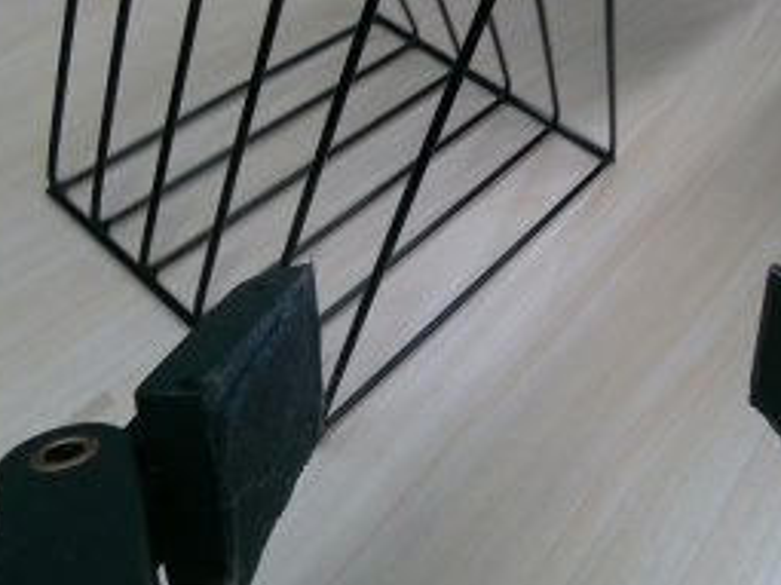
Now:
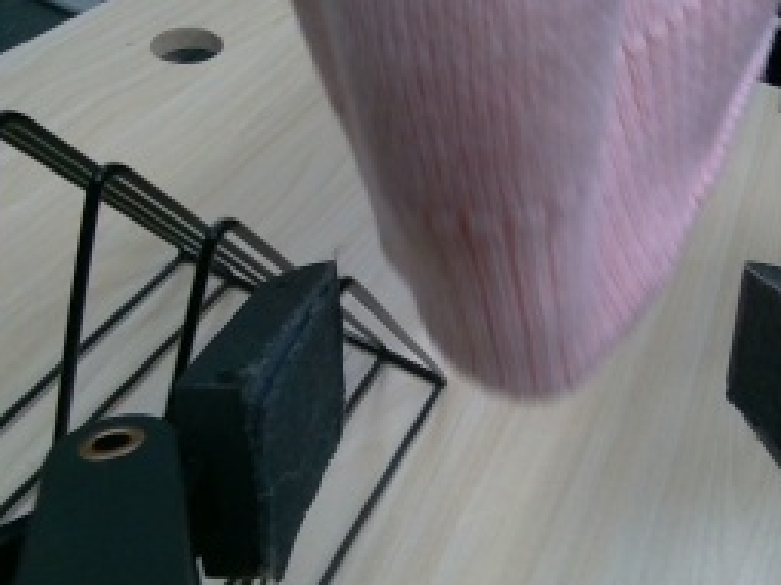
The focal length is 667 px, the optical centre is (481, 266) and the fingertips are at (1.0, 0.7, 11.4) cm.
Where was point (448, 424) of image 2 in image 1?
[612, 194]
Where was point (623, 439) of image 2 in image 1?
out of view
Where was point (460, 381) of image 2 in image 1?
[631, 159]
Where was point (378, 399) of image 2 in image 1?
[541, 162]
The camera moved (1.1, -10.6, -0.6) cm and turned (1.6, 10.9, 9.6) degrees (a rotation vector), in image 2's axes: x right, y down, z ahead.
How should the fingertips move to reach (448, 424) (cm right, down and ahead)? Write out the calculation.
Match in image 1: (612, 194)
Lens distortion: small
With the camera's turn undone = (612, 194) rotated by (-1.6, -10.9, -9.6) degrees = (472, 204)
Shift in y = 204 - 424 = -220 px
Pixels from centre = 204 - 266 = -62 px
Depth = (focal length · move down - pixels from centre · move ahead) / shift = (667 · (-10.6) - (-62) · (-0.6)) / (-220) = (-7070.2 - 37.2) / (-220) = -7107.4 / (-220) = 32.3 cm
Right of the camera = (x - centre x) · depth / focal length = (448 - 481) · 32.3 / 667 = -1.6 cm
Down from the camera = (y - centre y) · depth / focal length = (424 - 266) · 32.3 / 667 = 7.7 cm
From the fingertips = (right, down, depth) - fingertips = (-1.6, 7.7, 32.3) - (1.0, 0.7, 11.4) = (-2.6, 7.0, 20.9) cm
Between the fingers? no
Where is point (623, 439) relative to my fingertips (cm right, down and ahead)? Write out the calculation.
Match in image 1: out of view, so can't triangulate
Depth ≈ 33.2 cm
Right of the camera = (x - centre x) · depth / focal length = (623 - 481) · 33.2 / 667 = 7.1 cm
Down from the camera = (y - centre y) · depth / focal length = (439 - 266) · 33.2 / 667 = 8.6 cm
From the fingertips = (right, down, depth) - fingertips = (7.1, 8.6, 33.2) - (1.0, 0.7, 11.4) = (6.1, 7.9, 21.8) cm
Between the fingers? no
